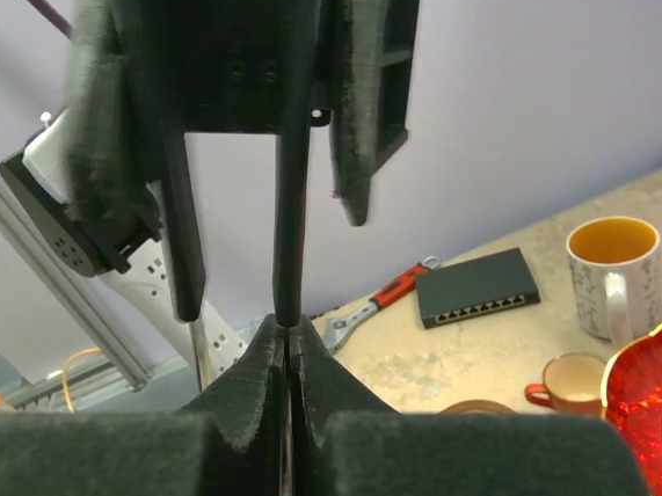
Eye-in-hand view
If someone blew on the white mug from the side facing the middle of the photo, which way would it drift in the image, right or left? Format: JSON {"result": "right"}
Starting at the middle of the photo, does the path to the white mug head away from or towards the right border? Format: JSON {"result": "towards"}
